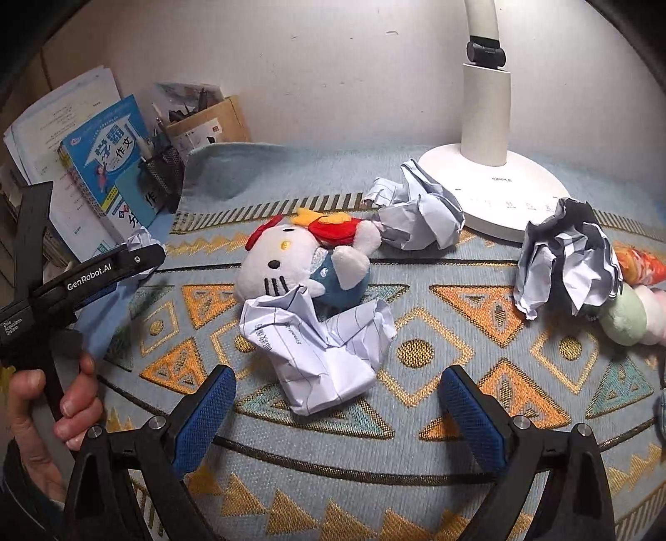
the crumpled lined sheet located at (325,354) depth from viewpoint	116 mm
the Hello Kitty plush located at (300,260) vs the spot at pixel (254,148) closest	the Hello Kitty plush located at (300,260)
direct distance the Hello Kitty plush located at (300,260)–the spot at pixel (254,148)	196 mm
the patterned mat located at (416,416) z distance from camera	106 mm
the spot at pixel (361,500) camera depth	87 mm
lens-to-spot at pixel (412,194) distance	137 mm
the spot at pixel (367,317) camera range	118 mm
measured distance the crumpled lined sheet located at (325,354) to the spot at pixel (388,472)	63 mm
